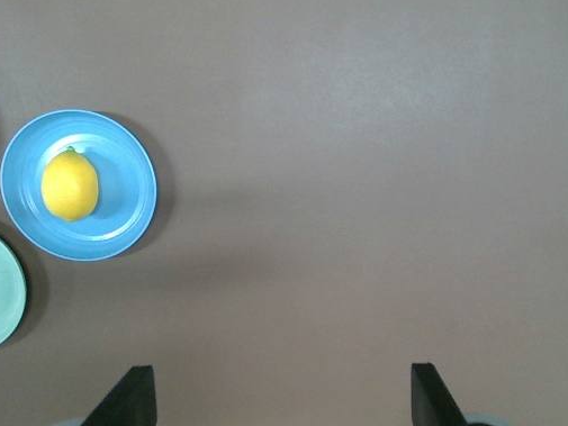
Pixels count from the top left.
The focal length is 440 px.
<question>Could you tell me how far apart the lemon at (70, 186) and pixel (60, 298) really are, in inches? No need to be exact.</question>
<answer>7 in</answer>
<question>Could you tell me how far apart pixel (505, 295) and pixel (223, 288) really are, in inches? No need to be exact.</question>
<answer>16 in</answer>
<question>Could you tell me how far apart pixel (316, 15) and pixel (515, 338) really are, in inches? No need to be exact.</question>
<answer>21 in</answer>
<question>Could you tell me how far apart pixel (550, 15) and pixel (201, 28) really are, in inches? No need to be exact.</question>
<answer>18 in</answer>
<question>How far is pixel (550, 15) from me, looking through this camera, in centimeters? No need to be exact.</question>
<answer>55 cm</answer>
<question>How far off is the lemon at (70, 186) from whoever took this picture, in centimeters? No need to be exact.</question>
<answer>55 cm</answer>
